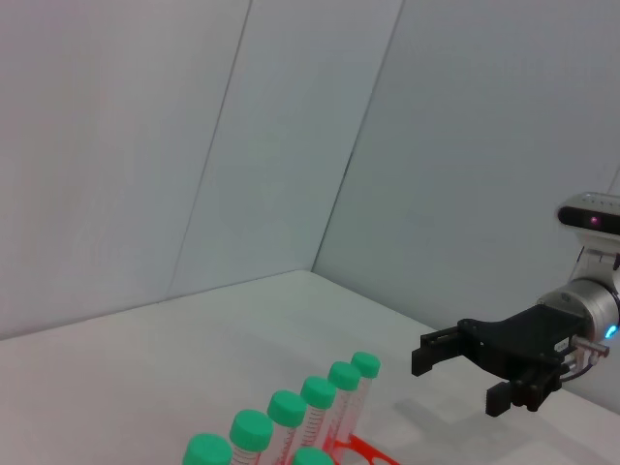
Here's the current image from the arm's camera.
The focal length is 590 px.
Prompt: Which is farther from the spot the photo was taken from, pixel (433, 125) or pixel (126, 263)?
Response: pixel (433, 125)

Prompt: Which is farther from the spot the photo was taken from, pixel (28, 437) or pixel (507, 245)?
Response: pixel (507, 245)

Prompt: I'm wondering how far pixel (129, 338) is from pixel (98, 204). Report lengths in inches. Digits only.
Response: 5.3

Prompt: Give an estimate of the distance between pixel (113, 208) and pixel (507, 245). Report lengths in inches. Digits only.
Response: 23.5

Prompt: Range to pixel (129, 338)? Report lengths in inches. Digits only.
Response: 22.6

Prompt: Pixel (98, 204) is how far from the camera? Report lengths in inches. Digits only.
Response: 21.3

Prompt: Determine whether pixel (113, 208) is positioned at a distance of less than 29 in from the camera.
Response: yes

